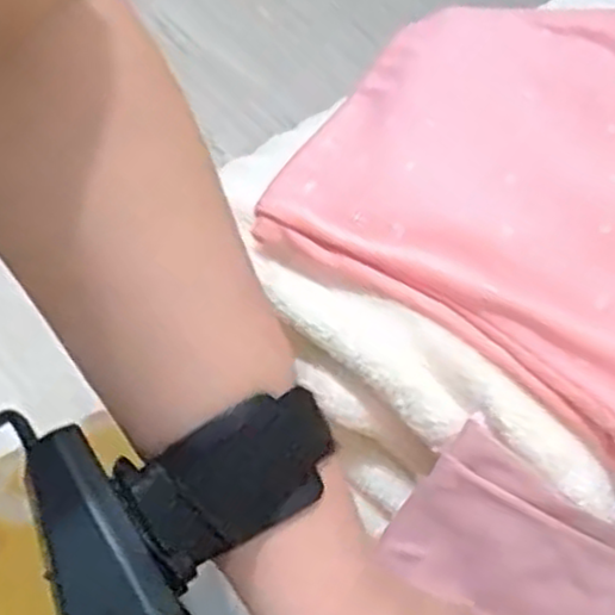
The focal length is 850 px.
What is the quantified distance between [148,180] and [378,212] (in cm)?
15.2

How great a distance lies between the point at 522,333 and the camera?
0.34 meters

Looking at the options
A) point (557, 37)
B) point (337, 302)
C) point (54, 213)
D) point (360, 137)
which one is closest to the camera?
point (54, 213)

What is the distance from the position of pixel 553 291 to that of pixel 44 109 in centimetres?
21.6

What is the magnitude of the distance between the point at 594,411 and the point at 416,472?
3.39 inches

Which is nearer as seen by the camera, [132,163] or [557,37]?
[132,163]

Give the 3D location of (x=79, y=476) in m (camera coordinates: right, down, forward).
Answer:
(-0.068, 0.051, 0.258)

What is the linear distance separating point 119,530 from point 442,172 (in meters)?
0.23

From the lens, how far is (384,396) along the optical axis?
356 millimetres

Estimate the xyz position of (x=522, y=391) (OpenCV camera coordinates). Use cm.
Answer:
(9.0, 3.5, 34.5)

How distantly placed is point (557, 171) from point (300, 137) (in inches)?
5.73

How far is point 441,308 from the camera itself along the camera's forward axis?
35.6cm

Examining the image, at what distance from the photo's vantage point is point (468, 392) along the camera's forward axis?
349 mm

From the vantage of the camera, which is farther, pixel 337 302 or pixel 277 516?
pixel 337 302

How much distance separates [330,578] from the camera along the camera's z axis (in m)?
0.25

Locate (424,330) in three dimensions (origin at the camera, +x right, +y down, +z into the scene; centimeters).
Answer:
(5.0, 1.0, 35.5)

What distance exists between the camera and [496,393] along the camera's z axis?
1.138ft

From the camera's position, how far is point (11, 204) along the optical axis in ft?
0.85

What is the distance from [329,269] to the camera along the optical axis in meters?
0.38

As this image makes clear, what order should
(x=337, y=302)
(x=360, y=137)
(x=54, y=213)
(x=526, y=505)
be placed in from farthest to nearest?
(x=360, y=137) → (x=337, y=302) → (x=526, y=505) → (x=54, y=213)

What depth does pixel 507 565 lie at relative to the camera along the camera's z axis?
335 mm

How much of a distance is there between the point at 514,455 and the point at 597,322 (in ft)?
0.22

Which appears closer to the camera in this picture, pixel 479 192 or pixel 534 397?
pixel 534 397
